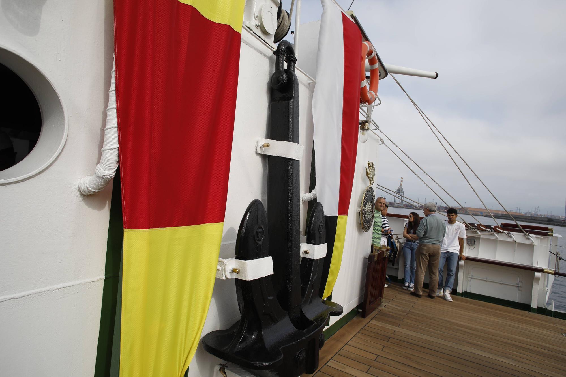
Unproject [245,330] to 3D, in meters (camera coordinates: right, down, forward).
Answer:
(-0.18, 0.68, 1.55)

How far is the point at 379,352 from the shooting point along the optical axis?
2947mm

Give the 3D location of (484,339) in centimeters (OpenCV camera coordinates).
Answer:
(219, 164, 352)

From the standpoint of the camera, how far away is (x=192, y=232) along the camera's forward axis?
1.26m

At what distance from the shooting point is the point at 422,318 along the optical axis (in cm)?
397

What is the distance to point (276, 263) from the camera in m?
1.80

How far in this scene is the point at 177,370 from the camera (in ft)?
4.08

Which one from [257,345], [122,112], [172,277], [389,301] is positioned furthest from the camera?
[389,301]

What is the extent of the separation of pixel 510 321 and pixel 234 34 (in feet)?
15.8

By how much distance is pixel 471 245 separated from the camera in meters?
5.65

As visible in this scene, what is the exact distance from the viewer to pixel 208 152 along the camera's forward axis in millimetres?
1316

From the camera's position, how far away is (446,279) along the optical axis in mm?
5000

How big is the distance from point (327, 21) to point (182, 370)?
2.24 metres

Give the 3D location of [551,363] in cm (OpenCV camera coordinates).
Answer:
(256, 167, 309)

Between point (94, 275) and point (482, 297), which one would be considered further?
point (482, 297)

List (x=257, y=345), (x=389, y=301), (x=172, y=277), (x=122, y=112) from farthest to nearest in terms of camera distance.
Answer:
(x=389, y=301) → (x=257, y=345) → (x=172, y=277) → (x=122, y=112)

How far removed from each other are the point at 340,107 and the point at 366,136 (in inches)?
53.6

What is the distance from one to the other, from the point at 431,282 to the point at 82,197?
5.09m

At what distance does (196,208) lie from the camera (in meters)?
1.27

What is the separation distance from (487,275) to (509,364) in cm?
259

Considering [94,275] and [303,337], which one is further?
[303,337]

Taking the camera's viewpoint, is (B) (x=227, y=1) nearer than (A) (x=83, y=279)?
No

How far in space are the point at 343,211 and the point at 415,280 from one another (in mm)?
3115
